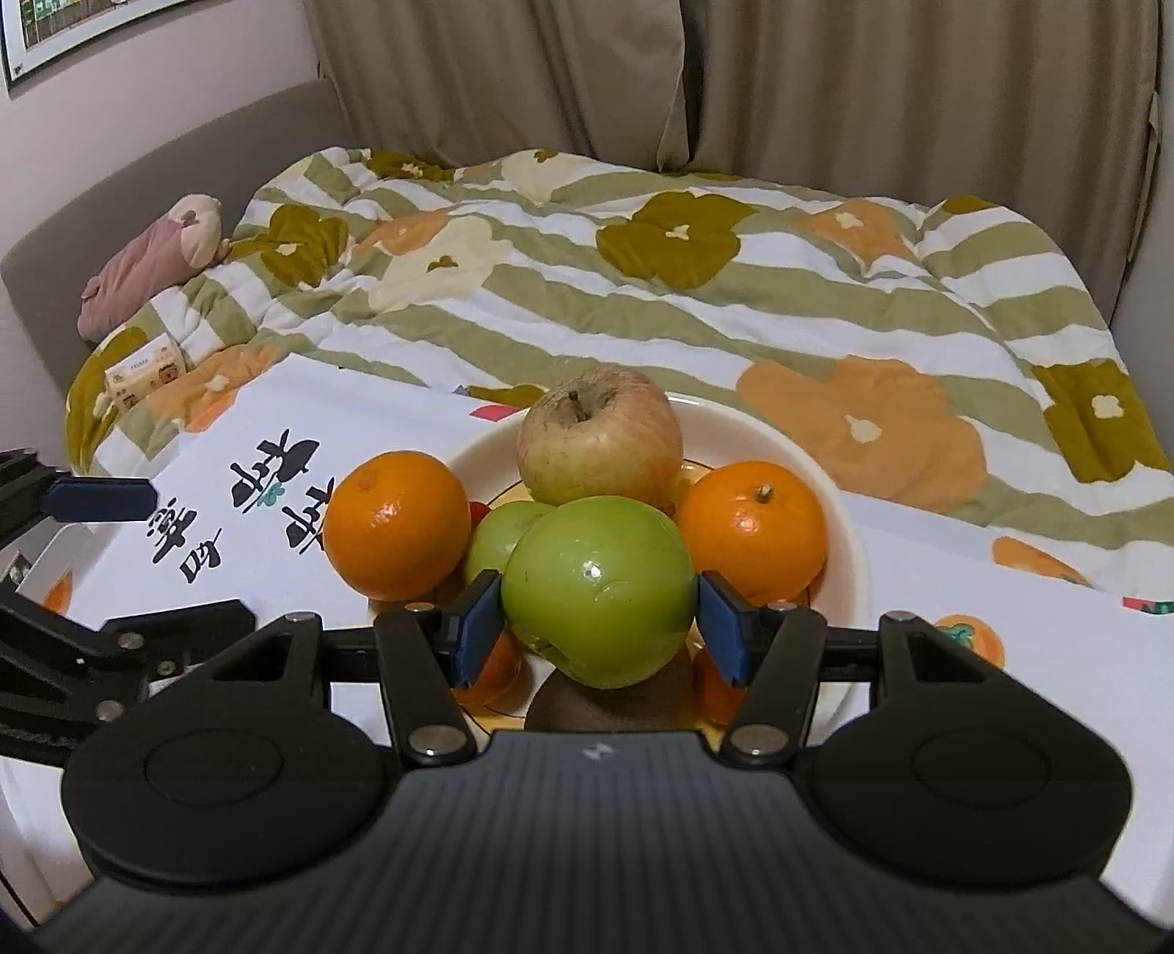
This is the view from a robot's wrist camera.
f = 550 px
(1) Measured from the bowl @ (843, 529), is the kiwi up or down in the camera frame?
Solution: down
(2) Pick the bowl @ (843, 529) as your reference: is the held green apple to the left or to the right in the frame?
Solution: left
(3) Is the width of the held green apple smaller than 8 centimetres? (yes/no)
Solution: yes
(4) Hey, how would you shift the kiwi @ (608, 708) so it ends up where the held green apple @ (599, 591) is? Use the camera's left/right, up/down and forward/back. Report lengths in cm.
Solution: 0.3 centimetres to the left; 5.0 centimetres up; 4.1 centimetres back
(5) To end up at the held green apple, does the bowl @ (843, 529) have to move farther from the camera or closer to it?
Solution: closer
